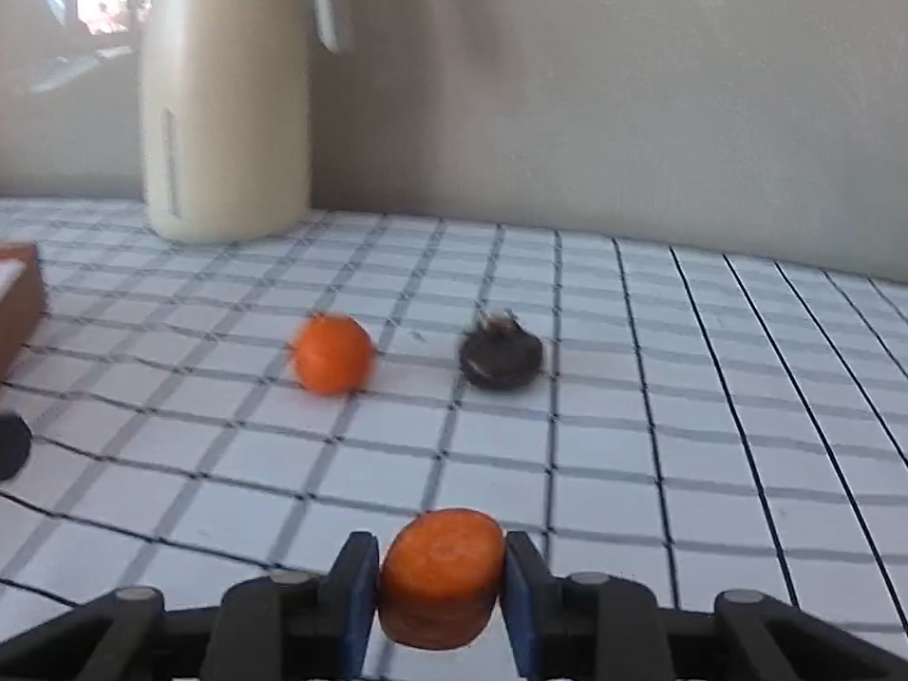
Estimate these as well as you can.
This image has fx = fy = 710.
Query: Looking at the dark fruit at pixel column 501, row 355, how wide is it?
Result: 3.8 cm
Query: The wrinkled orange fruit at pixel column 443, row 569 or the jug: which one is farther away from the camera?
Result: the jug
Query: What depth would a depth sensor at the camera report for the dark fruit at pixel column 501, row 355?
Result: 34.8 cm
Query: What's the straight distance from the jug at pixel column 226, row 38 over to the dark fruit at pixel column 501, row 355?
Result: 31.0 cm
